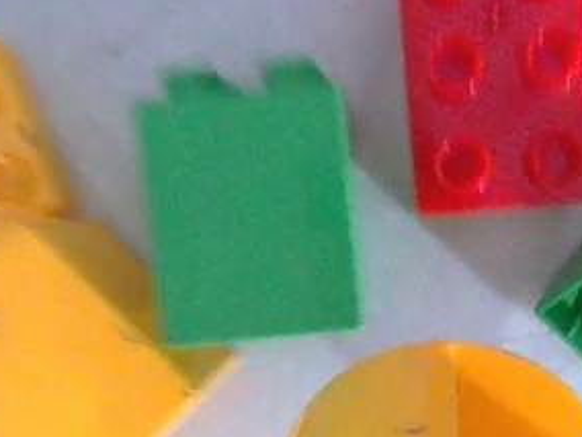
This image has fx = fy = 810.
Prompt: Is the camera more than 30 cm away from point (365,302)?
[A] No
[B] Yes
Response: A

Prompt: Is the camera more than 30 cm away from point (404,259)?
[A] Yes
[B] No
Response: B

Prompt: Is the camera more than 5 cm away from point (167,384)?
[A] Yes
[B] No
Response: A

